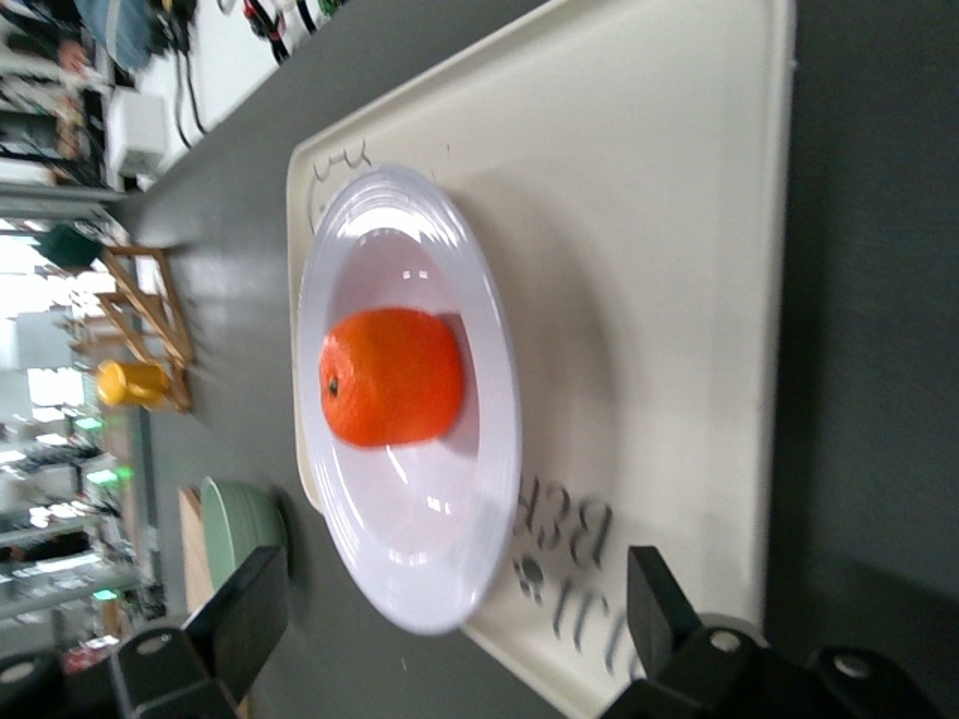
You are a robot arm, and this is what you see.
Input: teleop here, will the orange at pixel <391, 367> fit between the pads at 3 cm open?
a: No
b: Yes
Output: a
Input: From the camera's point of view, is the orange at pixel <391, 367> or the white plate at pixel <417, 513> farther away?
a: the white plate
b: the orange
Output: a
